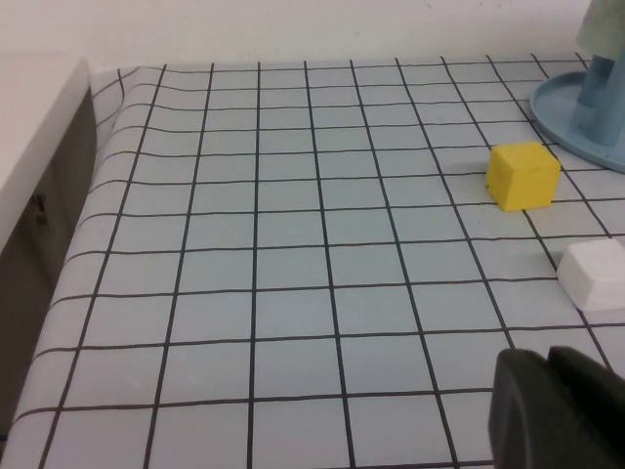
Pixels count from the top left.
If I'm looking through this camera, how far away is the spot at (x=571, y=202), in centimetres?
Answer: 48.4 cm
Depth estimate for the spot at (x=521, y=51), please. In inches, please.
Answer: 28.9 in
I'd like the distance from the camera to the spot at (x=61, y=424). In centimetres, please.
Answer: 32.1 cm
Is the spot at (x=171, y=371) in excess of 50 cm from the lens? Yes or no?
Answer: no
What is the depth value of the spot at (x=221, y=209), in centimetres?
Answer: 47.6 cm
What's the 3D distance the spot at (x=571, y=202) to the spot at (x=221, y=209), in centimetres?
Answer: 28.3 cm
